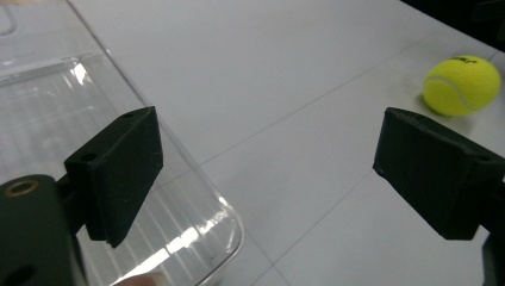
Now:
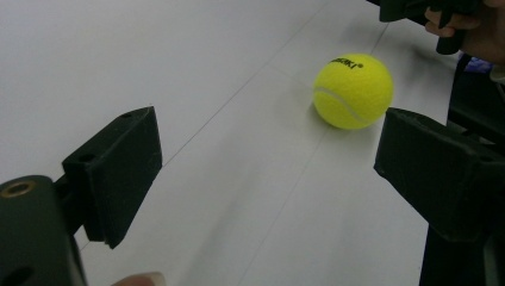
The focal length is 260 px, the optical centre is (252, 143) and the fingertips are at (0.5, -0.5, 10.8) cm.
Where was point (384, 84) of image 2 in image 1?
[493, 77]
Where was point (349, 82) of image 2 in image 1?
[462, 72]
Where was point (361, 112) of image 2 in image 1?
[469, 96]
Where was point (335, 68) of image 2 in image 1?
[450, 63]
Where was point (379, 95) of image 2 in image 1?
[487, 85]
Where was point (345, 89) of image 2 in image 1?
[458, 77]
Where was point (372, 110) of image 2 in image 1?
[479, 96]
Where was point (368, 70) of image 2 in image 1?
[481, 66]
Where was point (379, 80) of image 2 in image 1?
[489, 73]
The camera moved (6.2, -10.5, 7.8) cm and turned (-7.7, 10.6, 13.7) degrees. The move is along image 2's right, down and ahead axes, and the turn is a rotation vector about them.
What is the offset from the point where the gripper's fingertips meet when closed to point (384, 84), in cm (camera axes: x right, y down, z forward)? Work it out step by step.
Same point in image 1: (493, 77)
Lens distortion: small
Without the rotation = (493, 77) rotated by (7.7, -10.6, -13.7) degrees = (403, 4)
Shift in y = 4 - 84 = -80 px
Pixels from centre = 4 - 143 = -139 px
Depth = (focal length * move down - pixels from centre * move ahead) / shift = (260 * (-10.5) - (-139) * 7.8) / (-80) = (-2730 - (-1084.2)) / (-80) = -1645.8 / (-80) = 20.6 cm
Right of the camera = (x - centre x) * depth / focal length = (384 - 252) * 20.6 / 260 = 10.5 cm
Down from the camera = (y - centre y) * depth / focal length = (84 - 143) * 20.6 / 260 = -4.7 cm
Offset = (right, down, depth) - fingertips = (10.5, -4.7, 20.6) - (0.5, -0.5, 10.8) = (10.0, -4.2, 9.8) cm
Would closing now pinch that exact spot? no
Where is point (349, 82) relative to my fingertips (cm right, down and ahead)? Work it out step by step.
Same point in image 1: (462, 72)
Lens distortion: small
Without the rotation = (462, 72) rotated by (7.7, -10.6, -13.7) degrees = (377, 3)
Shift in y = 3 - 82 = -79 px
Pixels from centre = 3 - 143 = -140 px
Depth = (focal length * move down - pixels from centre * move ahead) / shift = (260 * (-10.5) - (-140) * 7.8) / (-79) = (-2730 - (-1092)) / (-79) = -1638 / (-79) = 20.7 cm
Right of the camera = (x - centre x) * depth / focal length = (349 - 252) * 20.7 / 260 = 7.7 cm
Down from the camera = (y - centre y) * depth / focal length = (82 - 143) * 20.7 / 260 = -4.9 cm
Offset = (right, down, depth) - fingertips = (7.7, -4.9, 20.7) - (0.5, -0.5, 10.8) = (7.2, -4.4, 9.9) cm
Would closing now pinch that exact spot? no
